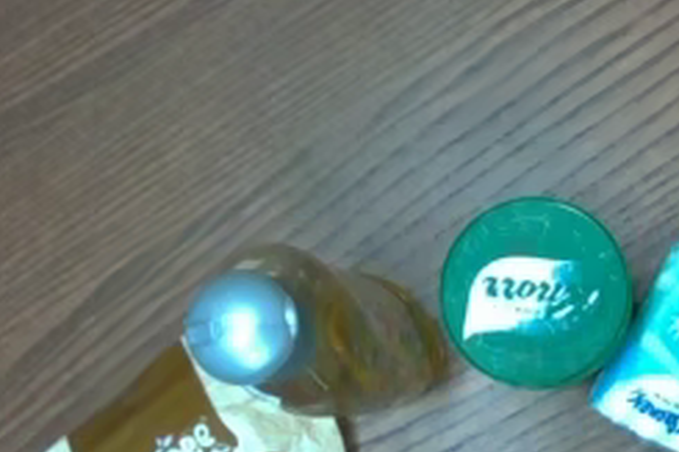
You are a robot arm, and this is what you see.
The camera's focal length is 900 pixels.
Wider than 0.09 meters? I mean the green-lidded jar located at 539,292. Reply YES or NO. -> NO.
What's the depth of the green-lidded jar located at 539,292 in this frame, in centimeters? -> 29.9 centimeters.
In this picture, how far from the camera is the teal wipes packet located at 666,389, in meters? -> 0.352 meters.
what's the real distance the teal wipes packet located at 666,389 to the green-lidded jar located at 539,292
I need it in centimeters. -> 8.4 centimeters.
